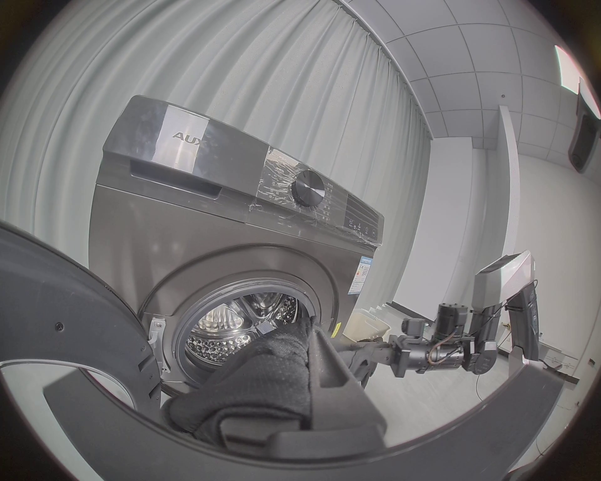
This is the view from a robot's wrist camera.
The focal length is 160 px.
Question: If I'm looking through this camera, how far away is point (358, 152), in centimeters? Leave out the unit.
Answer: 106.8

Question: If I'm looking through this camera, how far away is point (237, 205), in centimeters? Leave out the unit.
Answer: 21.1

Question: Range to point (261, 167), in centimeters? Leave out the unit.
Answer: 21.7

